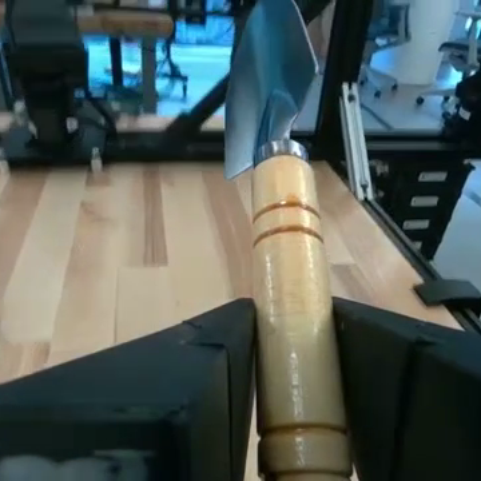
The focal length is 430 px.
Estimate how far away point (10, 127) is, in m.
0.55
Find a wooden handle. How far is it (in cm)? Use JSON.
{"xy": [299, 388], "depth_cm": 8.3}
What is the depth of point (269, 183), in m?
0.11
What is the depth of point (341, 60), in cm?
53.3
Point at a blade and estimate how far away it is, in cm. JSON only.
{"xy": [273, 71], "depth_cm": 13.2}
